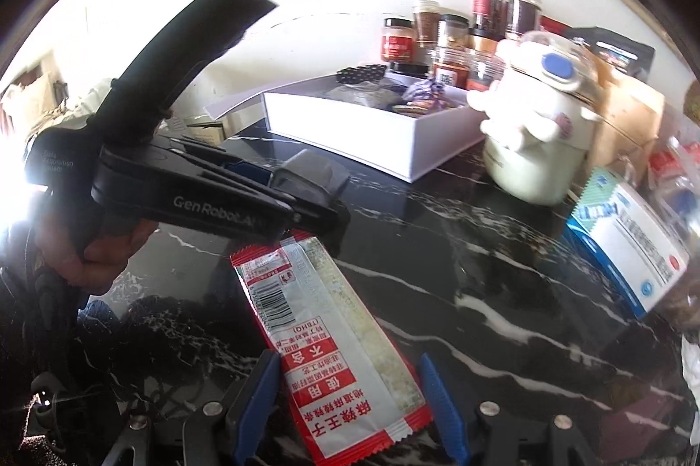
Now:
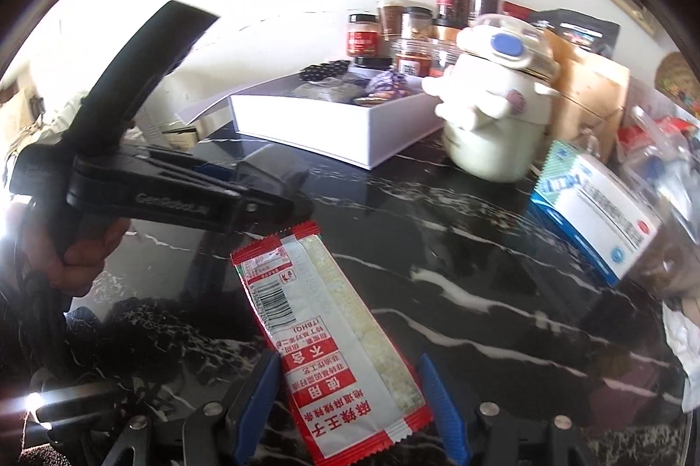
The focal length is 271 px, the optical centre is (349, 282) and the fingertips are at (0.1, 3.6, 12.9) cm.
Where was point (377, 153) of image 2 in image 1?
[419, 166]
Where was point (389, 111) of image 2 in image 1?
[433, 123]
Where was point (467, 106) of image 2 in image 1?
[515, 126]
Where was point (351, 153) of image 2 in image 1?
[392, 163]
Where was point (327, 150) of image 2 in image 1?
[366, 159]
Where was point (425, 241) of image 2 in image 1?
[456, 257]
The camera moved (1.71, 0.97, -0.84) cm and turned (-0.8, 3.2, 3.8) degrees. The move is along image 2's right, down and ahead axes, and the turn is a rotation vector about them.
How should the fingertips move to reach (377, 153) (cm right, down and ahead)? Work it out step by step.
In image 1: (419, 166)
Lens distortion: too large to triangulate
Depth: about 24.3 cm
Right of the camera: about 2.8 cm
Down from the camera: about -12.6 cm
From the fingertips = (right, down, depth) - fingertips = (2.8, -12.6, 24.3) - (0.1, 3.6, 12.9) = (2.7, -16.2, 11.4) cm
Is that point where the fingertips would close? no
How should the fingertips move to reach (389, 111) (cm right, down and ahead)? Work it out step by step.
In image 1: (433, 123)
Lens distortion: too large to triangulate
Depth: about 21.6 cm
Right of the camera: about 3.8 cm
Down from the camera: about -16.2 cm
From the fingertips = (right, down, depth) - fingertips = (3.8, -16.2, 21.6) - (0.1, 3.6, 12.9) = (3.7, -19.8, 8.7) cm
Is that point where the fingertips would close? no
